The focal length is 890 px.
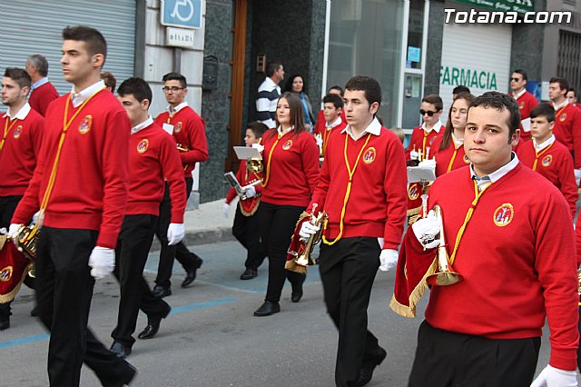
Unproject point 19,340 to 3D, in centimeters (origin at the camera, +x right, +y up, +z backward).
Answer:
(-197, -107, -647)

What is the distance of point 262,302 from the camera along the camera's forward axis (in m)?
8.03

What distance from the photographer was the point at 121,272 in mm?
6082

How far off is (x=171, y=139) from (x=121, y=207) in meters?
2.02

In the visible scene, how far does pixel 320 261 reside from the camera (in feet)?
18.5

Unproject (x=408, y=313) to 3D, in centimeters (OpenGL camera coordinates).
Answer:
(49, -50, -371)

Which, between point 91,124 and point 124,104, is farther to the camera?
point 124,104

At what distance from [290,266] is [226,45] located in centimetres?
788

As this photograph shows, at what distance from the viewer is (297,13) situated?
1464 cm

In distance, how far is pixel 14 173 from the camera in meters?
7.14

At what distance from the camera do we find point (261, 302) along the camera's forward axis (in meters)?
8.06

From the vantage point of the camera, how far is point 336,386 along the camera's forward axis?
5.37 m

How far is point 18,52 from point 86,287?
277 inches

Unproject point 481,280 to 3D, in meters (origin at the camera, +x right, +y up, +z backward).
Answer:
(0.74, -0.34, -3.46)

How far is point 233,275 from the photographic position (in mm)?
9195

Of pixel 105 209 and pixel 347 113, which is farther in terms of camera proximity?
pixel 347 113

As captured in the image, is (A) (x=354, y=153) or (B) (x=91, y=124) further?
(A) (x=354, y=153)

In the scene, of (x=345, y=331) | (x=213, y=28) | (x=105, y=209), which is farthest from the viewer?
(x=213, y=28)

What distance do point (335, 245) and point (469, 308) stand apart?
6.81 feet

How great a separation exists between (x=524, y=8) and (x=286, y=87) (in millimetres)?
8903

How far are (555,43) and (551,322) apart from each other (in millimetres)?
19323

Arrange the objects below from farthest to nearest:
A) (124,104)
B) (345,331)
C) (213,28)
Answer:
(213,28) > (124,104) > (345,331)

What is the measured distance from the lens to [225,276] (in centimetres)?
914
